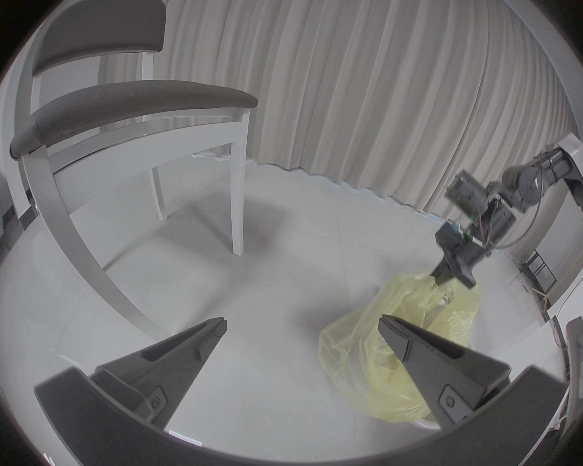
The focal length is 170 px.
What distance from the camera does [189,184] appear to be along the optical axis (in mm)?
776

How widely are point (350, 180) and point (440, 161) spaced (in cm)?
70.0

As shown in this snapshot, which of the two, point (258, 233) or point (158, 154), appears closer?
point (158, 154)

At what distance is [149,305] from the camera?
0.32 metres

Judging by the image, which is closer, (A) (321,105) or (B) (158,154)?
(B) (158,154)

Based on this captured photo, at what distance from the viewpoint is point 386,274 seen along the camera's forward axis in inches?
22.40

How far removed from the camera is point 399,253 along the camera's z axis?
2.252 feet

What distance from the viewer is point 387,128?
3.011ft

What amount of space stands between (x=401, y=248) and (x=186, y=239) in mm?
912

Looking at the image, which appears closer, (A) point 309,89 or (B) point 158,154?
(B) point 158,154

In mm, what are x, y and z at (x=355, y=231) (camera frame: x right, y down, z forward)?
(297, -9, 748)

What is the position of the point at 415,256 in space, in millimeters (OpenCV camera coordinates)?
(602, 112, 695)

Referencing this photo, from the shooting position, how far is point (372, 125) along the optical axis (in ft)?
3.08

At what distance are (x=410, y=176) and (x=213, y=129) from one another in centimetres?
136.2

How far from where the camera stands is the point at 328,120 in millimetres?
946

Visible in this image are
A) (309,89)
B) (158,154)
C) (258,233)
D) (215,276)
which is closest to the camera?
(158,154)

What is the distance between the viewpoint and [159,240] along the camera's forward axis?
1.549 ft

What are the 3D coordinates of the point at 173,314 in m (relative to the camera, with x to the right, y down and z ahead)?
(-0.279, 0.191, 0.323)

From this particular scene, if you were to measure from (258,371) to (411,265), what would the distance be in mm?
721

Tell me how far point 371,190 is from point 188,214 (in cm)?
125.5

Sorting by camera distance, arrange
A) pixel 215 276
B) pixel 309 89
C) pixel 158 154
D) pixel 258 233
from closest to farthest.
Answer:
pixel 158 154 → pixel 215 276 → pixel 258 233 → pixel 309 89

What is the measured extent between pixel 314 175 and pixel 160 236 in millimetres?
1046

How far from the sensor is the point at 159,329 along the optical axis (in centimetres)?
28.6
